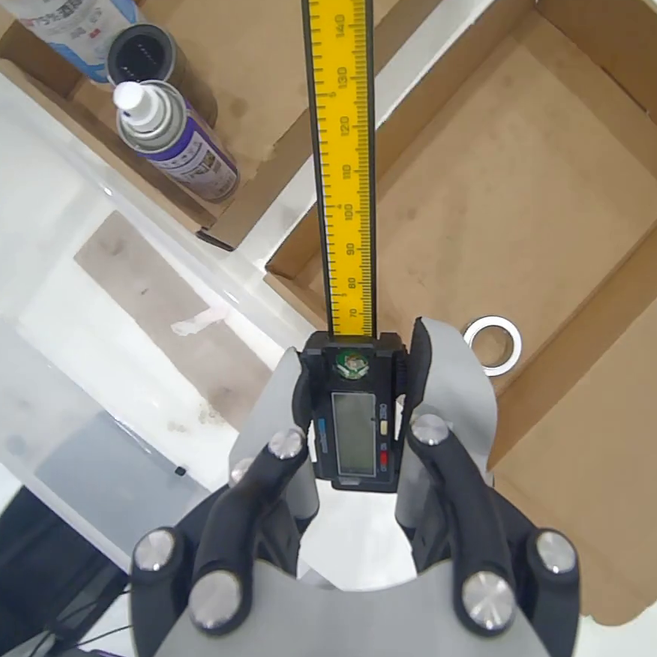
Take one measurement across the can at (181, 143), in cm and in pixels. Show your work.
Physical span ~ 4.2 cm
Edges: (160, 170), (202, 119)
Apparent span = sqrt((202 - 160)**2 + (170 - 119)**2) = 66 px
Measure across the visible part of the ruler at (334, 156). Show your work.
Physical span ~ 1.6 cm
Edges: (313, 157), (373, 156)
Apparent span = sqrt((373 - 313)**2 + (157 - 156)**2) = 60 px
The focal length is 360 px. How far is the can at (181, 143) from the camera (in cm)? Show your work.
Depth = focal length * physical span / apparent span = 360 * 4.2 / 66 = 22.9 cm
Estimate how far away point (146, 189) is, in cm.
22.7
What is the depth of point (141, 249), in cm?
30.2
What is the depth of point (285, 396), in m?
0.104
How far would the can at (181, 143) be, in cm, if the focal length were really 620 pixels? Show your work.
Depth = focal length * physical span / apparent span = 620 * 4.2 / 66 = 39.5 cm
